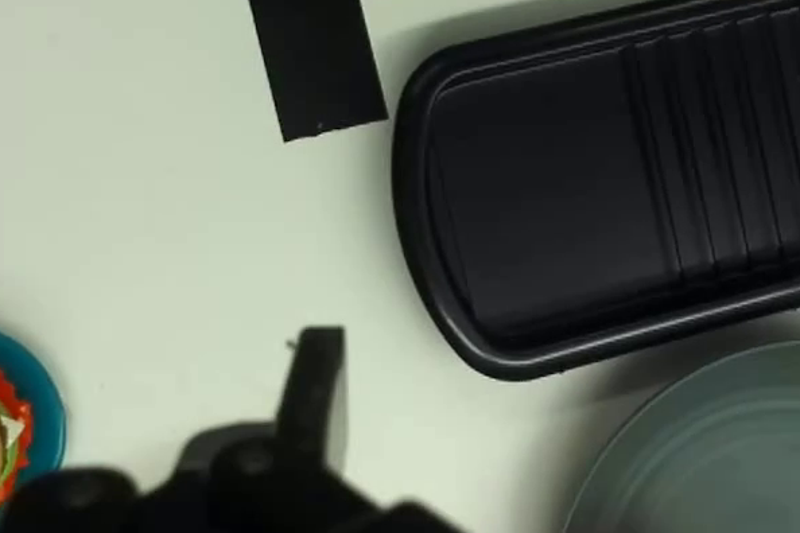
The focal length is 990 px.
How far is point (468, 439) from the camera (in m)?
0.48
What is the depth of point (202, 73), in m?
0.46
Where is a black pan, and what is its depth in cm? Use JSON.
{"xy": [548, 206], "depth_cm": 48.3}
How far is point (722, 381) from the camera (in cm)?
47.4
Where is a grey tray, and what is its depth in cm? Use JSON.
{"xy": [738, 474], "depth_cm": 49.8}
